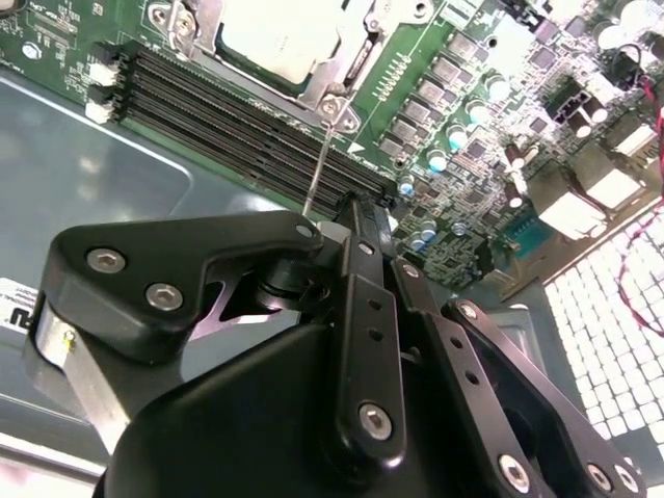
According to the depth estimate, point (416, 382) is four inches from the camera.
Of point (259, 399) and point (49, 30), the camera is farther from point (49, 30).
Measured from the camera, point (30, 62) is eight inches away.
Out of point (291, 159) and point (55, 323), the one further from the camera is point (291, 159).
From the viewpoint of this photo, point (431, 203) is nine inches away.
